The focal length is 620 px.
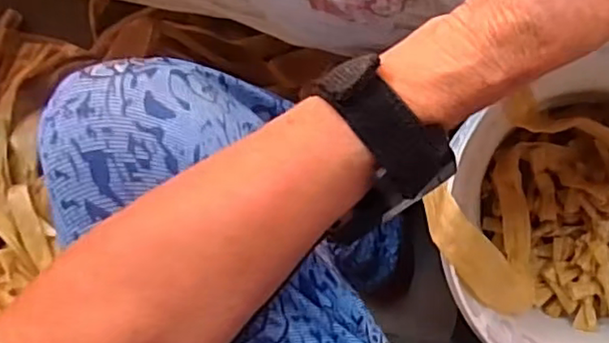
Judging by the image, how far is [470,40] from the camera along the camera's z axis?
0.23 metres

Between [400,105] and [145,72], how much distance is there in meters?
0.13

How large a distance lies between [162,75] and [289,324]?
0.13m

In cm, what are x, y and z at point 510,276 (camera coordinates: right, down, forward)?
(15.7, 8.0, 45.3)

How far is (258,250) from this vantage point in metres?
0.25

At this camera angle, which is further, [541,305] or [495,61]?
[541,305]

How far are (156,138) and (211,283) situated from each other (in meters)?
0.08

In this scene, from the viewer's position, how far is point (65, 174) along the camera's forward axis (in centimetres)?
29.6

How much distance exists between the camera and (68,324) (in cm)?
24.3

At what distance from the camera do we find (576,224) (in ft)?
1.90

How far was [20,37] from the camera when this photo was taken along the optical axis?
85.1 cm

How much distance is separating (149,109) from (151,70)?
23 millimetres

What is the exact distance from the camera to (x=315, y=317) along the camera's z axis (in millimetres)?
310

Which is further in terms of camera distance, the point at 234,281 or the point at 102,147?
the point at 102,147

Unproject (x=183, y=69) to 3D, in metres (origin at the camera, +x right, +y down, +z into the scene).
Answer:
(-0.053, -0.048, 0.314)

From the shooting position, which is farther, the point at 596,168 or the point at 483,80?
the point at 596,168

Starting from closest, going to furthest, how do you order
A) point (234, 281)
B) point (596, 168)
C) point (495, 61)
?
point (495, 61)
point (234, 281)
point (596, 168)

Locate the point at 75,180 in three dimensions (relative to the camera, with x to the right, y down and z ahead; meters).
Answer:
(-0.093, 0.004, 0.295)

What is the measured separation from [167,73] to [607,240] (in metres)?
0.43

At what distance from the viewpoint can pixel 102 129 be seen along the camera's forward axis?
0.29 meters

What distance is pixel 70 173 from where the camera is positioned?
29.5 centimetres

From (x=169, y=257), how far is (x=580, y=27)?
17.2 cm

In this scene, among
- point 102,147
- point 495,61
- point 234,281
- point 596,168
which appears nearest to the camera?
point 495,61
